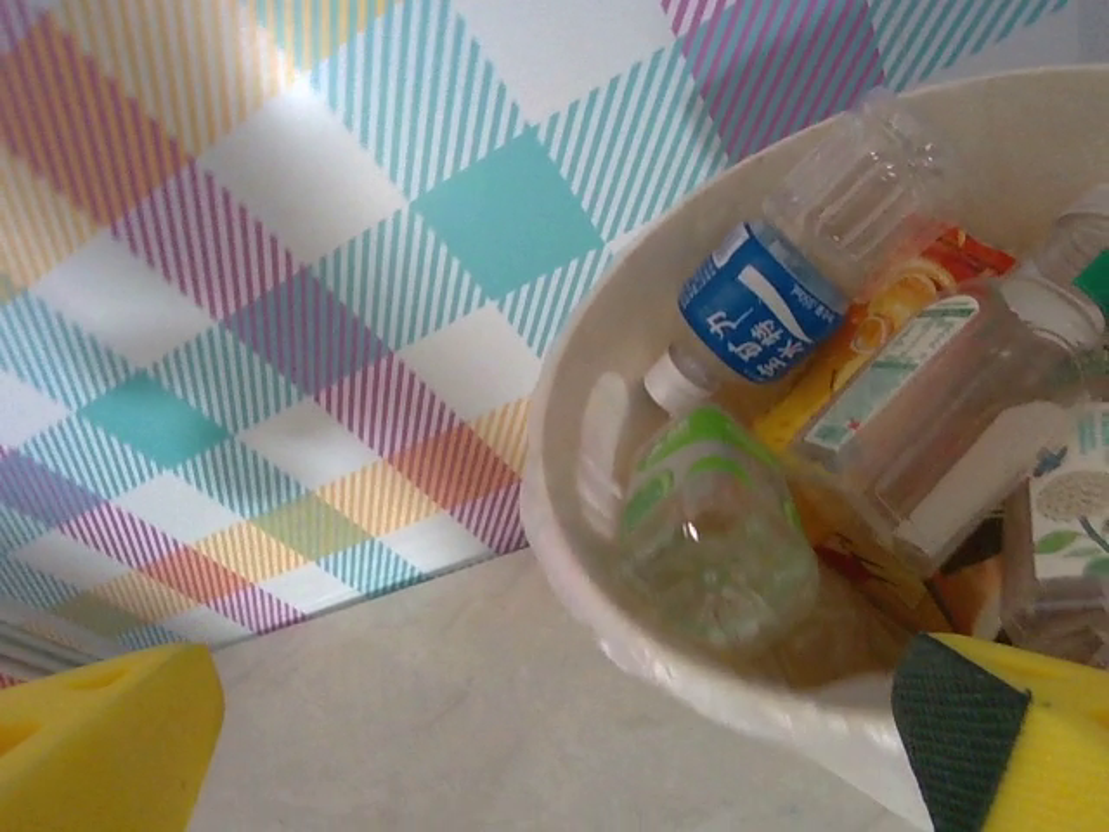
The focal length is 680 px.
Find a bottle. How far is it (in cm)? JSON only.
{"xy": [860, 200], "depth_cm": 27.1}
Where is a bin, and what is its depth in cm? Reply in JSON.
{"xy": [1026, 130], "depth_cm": 27.1}
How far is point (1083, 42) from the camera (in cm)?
34.7
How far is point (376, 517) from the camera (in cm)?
64.6
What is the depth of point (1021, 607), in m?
0.220
